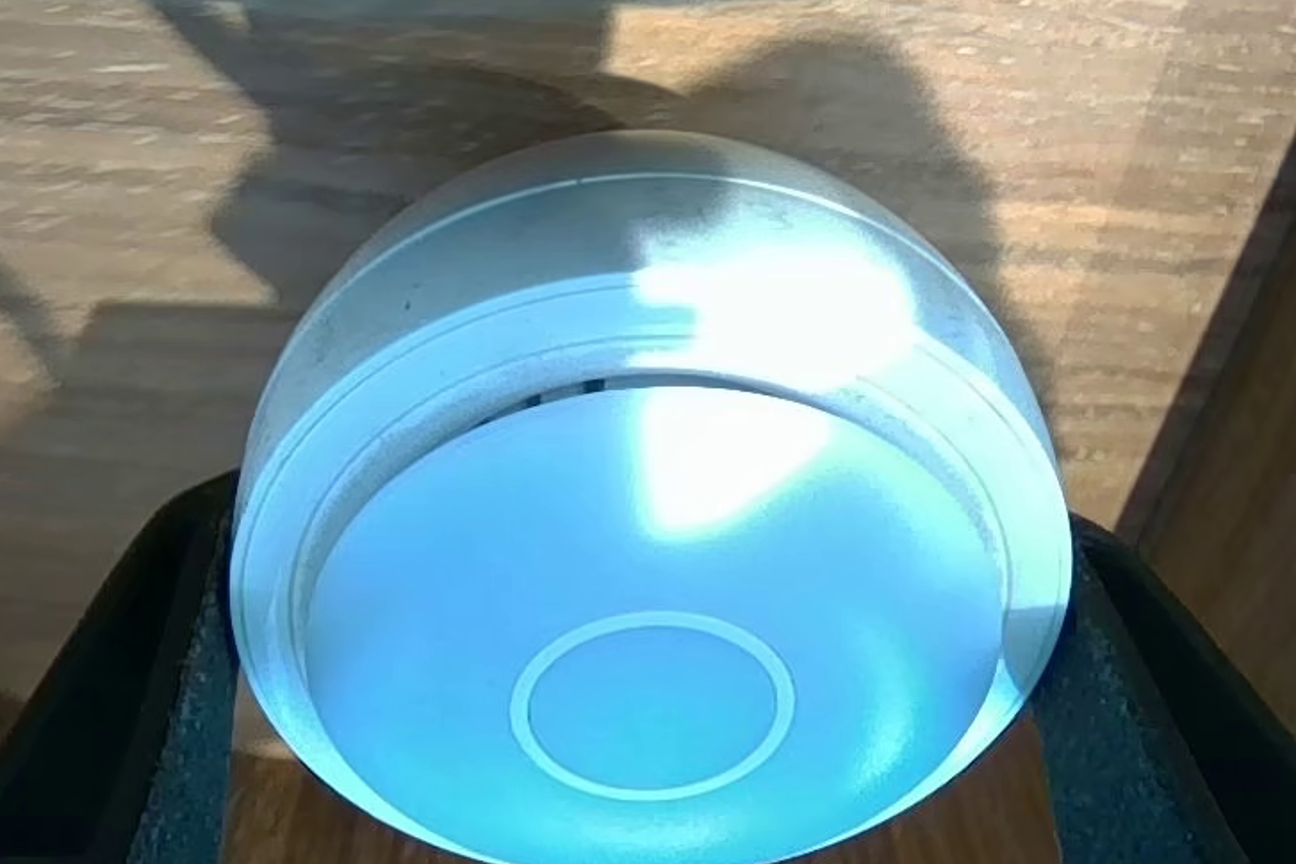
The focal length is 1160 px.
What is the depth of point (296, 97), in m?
0.151
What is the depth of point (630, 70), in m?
0.148
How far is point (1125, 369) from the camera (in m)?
0.172
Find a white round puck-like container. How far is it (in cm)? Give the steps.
Location: (655, 542)
Endpoints: (239, 505), (1063, 505)
Apparent size = 1063 - 239 = 824 px
Actual size ~ 7.5 cm
Distance from the camera = focal length * actual size / apparent size = 1160 * 7.5 / 824 = 10.6 cm
